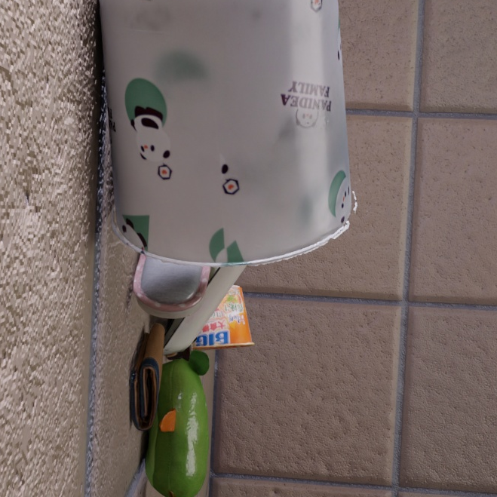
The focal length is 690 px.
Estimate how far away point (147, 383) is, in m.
0.849
